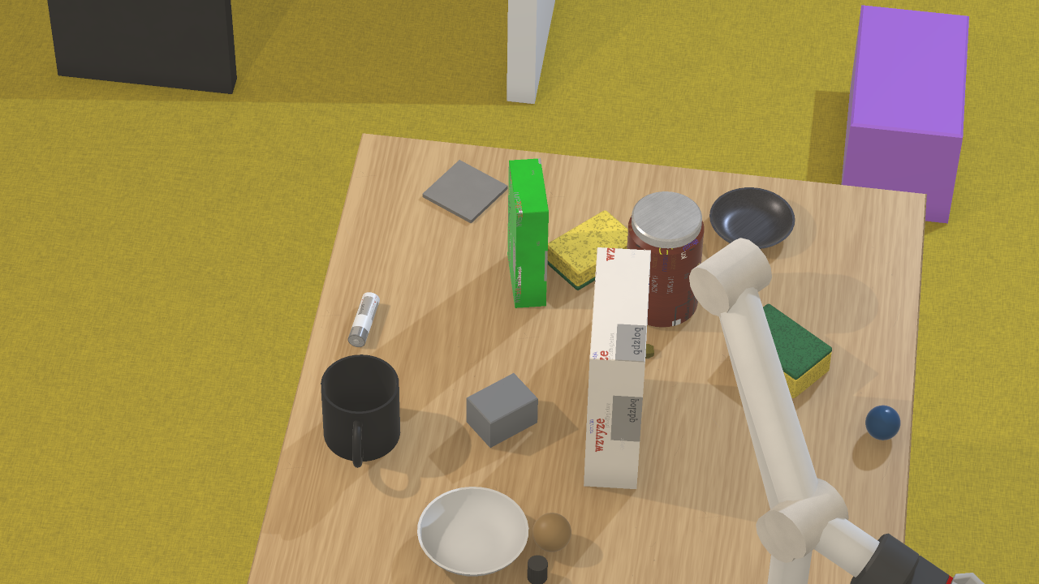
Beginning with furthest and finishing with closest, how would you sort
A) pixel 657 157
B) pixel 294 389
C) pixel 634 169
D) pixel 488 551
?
1. pixel 657 157
2. pixel 294 389
3. pixel 634 169
4. pixel 488 551

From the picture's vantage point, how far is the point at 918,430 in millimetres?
4473

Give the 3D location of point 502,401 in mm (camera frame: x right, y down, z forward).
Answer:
(-19, 123, 3253)

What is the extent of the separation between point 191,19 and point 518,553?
1950 millimetres

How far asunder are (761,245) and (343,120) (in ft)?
5.20

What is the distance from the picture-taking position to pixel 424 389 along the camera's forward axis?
3.32 meters

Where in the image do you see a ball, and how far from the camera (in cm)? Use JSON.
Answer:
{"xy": [882, 422], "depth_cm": 325.1}

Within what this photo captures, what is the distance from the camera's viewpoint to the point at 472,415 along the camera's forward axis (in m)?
3.26

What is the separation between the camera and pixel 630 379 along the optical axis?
3.09 meters

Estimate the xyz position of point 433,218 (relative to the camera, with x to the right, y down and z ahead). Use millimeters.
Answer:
(-104, -89, 3508)

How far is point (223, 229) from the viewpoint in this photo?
4746mm

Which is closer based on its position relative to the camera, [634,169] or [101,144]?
[634,169]

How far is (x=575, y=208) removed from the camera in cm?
352.3

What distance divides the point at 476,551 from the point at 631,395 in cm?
24.6

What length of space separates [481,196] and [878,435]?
59.5 centimetres

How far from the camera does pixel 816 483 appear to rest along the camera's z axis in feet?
9.10

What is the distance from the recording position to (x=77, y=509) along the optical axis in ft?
14.26

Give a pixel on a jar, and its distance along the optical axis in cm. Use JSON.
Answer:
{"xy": [670, 253], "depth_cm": 329.4}
